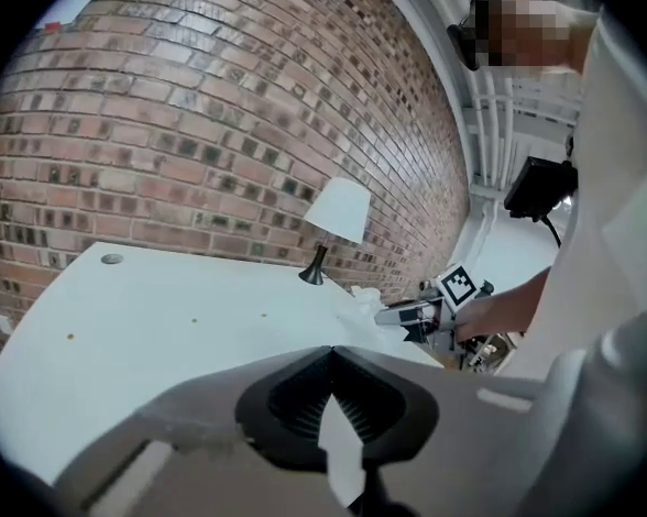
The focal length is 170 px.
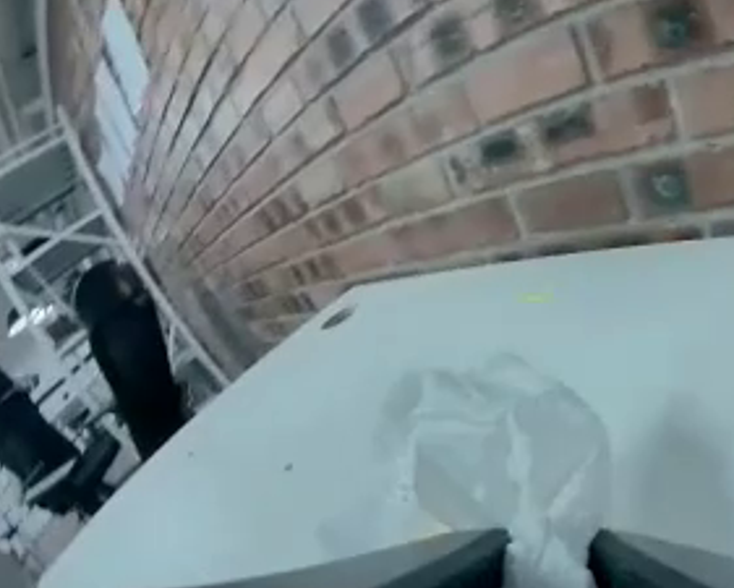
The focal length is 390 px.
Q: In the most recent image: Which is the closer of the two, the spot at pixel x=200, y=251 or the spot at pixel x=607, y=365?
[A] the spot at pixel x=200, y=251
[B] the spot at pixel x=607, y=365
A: [B] the spot at pixel x=607, y=365
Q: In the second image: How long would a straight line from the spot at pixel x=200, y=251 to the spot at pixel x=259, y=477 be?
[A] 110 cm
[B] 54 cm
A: [A] 110 cm
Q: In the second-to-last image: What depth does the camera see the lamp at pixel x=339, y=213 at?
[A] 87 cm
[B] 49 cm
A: [B] 49 cm
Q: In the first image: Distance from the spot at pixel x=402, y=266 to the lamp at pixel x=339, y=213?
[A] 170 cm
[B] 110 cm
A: [B] 110 cm
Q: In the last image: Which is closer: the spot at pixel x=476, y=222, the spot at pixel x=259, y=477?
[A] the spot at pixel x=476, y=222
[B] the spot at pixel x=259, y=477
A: [B] the spot at pixel x=259, y=477
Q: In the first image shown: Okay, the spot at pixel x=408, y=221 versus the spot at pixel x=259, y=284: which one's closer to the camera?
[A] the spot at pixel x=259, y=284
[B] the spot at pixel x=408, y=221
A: [A] the spot at pixel x=259, y=284
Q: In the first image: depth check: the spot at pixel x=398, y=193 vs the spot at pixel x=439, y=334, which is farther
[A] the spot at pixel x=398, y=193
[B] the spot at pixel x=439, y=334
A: [A] the spot at pixel x=398, y=193
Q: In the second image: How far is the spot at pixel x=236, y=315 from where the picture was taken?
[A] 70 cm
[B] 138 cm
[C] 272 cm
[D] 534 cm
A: [B] 138 cm
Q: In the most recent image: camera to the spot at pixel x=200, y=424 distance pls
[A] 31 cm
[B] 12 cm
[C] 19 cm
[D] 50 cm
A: [D] 50 cm
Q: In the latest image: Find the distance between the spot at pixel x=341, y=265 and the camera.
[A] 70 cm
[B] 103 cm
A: [A] 70 cm
